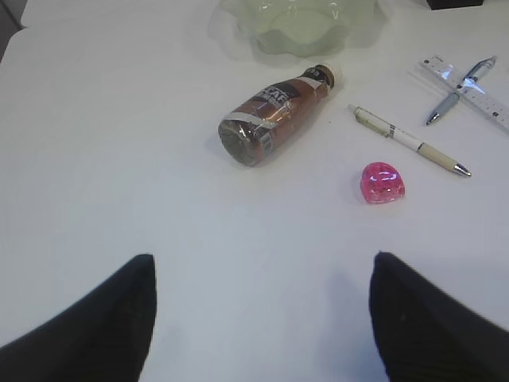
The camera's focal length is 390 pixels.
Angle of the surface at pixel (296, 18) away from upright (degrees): 89°
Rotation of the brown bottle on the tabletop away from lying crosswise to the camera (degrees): 39°
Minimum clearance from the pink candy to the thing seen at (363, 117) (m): 0.04 m
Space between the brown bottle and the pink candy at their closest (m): 0.08 m
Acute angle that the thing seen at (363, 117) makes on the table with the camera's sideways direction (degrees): 46°
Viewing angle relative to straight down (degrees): 35°
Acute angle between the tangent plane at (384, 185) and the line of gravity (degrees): 80°
